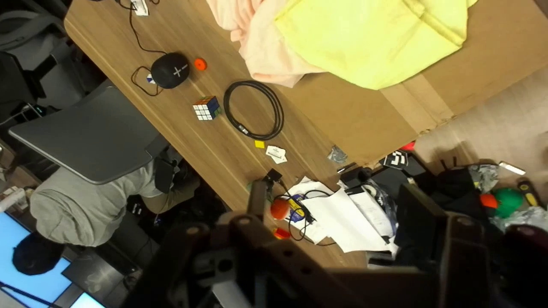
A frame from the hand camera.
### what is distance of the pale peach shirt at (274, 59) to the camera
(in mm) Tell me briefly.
484 mm, roughly.

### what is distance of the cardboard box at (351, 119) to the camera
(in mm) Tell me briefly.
588 mm, roughly.

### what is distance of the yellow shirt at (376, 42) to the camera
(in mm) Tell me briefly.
440 mm, roughly.

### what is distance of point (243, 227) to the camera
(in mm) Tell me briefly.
115 mm, roughly.

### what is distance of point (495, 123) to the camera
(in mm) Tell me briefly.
745 mm, roughly.

